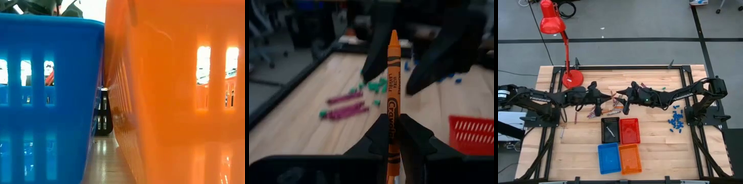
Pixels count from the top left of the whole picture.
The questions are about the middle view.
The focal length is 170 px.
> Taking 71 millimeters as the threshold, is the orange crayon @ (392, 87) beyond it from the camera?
Yes
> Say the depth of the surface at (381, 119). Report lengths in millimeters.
93 millimeters
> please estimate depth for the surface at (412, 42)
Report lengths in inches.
7.3 inches
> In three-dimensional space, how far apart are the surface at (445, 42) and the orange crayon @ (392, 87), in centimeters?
6.1 centimeters
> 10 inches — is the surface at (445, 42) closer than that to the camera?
Yes
